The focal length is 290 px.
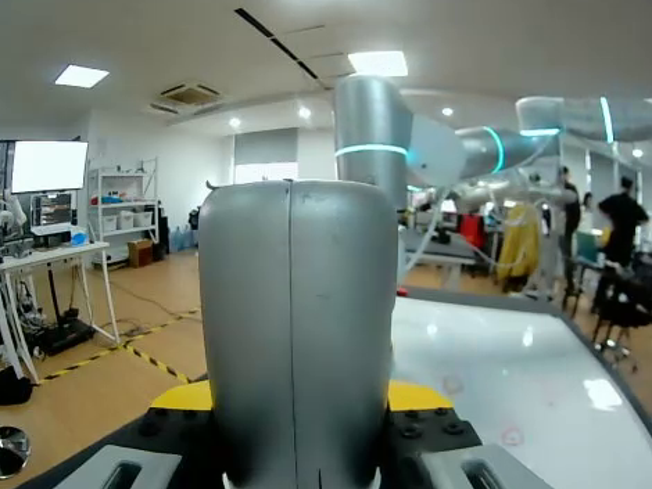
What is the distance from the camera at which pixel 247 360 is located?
2.56 inches

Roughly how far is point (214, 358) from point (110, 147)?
17.027 ft

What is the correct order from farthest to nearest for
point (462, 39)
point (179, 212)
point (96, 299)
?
point (179, 212) → point (96, 299) → point (462, 39)

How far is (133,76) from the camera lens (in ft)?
8.554

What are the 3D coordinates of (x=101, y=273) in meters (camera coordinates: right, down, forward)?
(-3.192, 0.385, 3.302)

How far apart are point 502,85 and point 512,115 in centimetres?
102.0

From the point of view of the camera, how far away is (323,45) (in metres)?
2.506

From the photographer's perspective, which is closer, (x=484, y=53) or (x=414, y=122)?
(x=414, y=122)

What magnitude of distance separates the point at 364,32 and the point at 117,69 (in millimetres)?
2747

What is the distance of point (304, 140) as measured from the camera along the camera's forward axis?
5.225 meters

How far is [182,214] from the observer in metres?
5.067

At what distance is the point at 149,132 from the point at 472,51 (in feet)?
16.330

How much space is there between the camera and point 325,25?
6.980 ft

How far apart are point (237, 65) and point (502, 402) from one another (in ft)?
12.099

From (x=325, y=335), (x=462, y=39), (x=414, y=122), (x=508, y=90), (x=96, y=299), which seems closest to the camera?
(x=325, y=335)

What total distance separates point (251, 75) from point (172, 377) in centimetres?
342.9

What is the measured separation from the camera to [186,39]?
2.092m

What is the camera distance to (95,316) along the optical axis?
199.8 cm

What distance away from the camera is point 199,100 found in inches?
151.83

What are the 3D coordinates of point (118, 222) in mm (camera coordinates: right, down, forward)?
(-3196, -383, 3730)

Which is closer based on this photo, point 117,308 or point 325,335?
point 325,335

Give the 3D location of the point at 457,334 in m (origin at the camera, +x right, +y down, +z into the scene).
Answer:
(0.252, 0.168, 0.501)

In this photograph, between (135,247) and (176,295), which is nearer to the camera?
(176,295)
